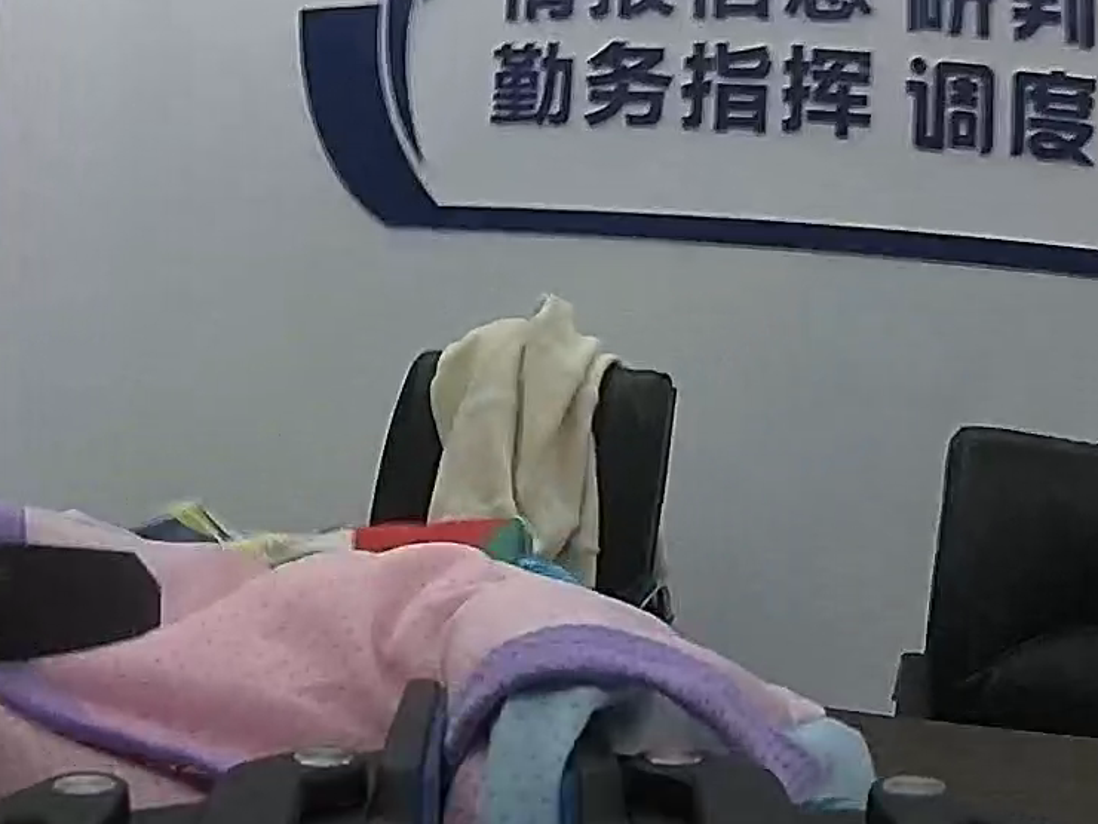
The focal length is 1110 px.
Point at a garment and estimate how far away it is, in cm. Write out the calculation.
Pixel: (515, 389)
Endpoints: (436, 428), (593, 441)
Size in the image = sqrt((593 - 436)**2 + (441 - 428)**2) = 158 px
Actual size ~ 26.2 cm
Distance from the camera = focal length * actual size / size in the image = 1110 * 26.2 / 158 = 184.1 cm
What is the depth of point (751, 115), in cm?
235.1
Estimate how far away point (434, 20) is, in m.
2.57
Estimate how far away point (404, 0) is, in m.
2.59
